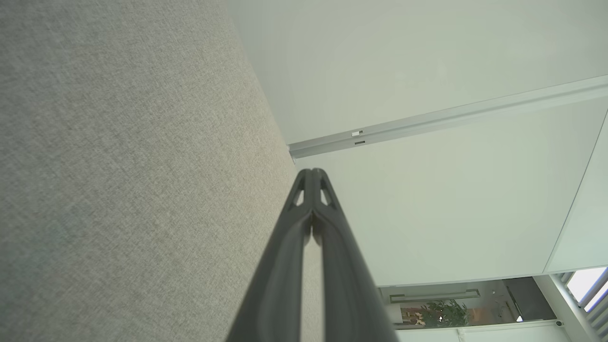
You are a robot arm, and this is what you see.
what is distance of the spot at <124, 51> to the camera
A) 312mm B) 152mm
B) 152mm
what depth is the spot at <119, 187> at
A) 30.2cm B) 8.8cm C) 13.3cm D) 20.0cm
C) 13.3cm
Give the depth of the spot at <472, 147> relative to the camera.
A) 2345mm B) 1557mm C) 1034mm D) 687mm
D) 687mm
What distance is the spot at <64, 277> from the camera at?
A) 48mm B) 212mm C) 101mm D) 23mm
C) 101mm
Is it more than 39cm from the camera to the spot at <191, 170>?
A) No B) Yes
A) No
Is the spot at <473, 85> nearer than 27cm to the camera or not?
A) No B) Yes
A) No
